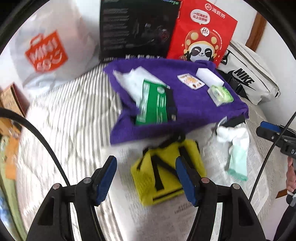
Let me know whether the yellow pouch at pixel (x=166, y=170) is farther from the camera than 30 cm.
no

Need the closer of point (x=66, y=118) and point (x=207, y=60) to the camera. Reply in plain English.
In this photo, of point (x=66, y=118) and point (x=207, y=60), the one closer to the camera is point (x=66, y=118).

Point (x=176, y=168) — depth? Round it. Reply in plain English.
Point (x=176, y=168) is at a depth of 11 cm.

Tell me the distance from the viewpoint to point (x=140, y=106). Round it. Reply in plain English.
Point (x=140, y=106) appears at a camera distance of 20 cm.

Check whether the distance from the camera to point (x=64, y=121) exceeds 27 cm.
no

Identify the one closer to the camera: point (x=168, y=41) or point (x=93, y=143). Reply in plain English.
Between point (x=168, y=41) and point (x=93, y=143), the lens is nearest to point (x=93, y=143).

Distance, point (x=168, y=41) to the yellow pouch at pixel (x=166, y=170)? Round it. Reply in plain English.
As the crow flies, point (x=168, y=41) to the yellow pouch at pixel (x=166, y=170) is 34 cm.

